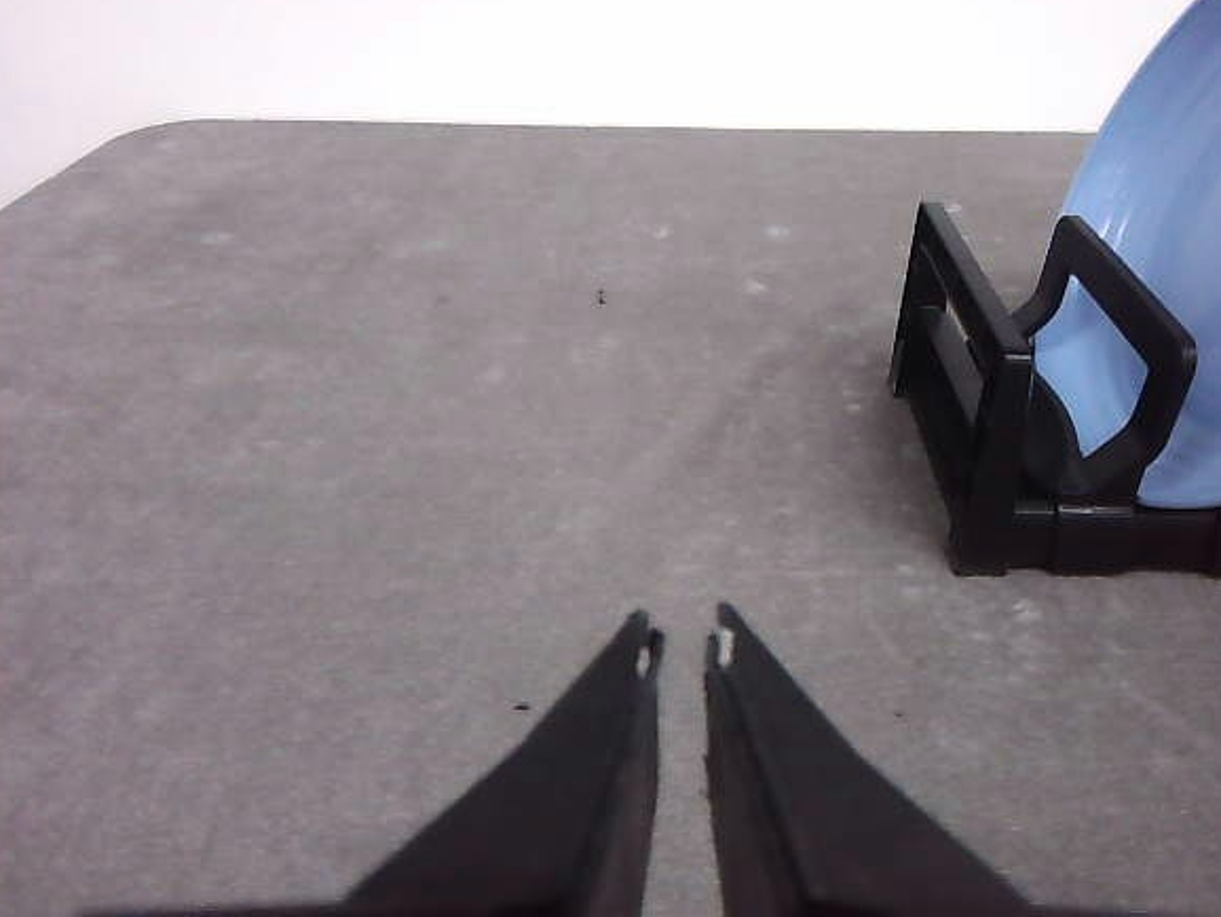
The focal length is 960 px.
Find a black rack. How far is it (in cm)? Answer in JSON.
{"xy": [1029, 503], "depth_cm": 30.4}
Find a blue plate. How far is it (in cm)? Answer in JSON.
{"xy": [1203, 178], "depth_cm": 35.8}
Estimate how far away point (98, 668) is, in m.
0.268
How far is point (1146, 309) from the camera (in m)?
0.296
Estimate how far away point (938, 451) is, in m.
0.349
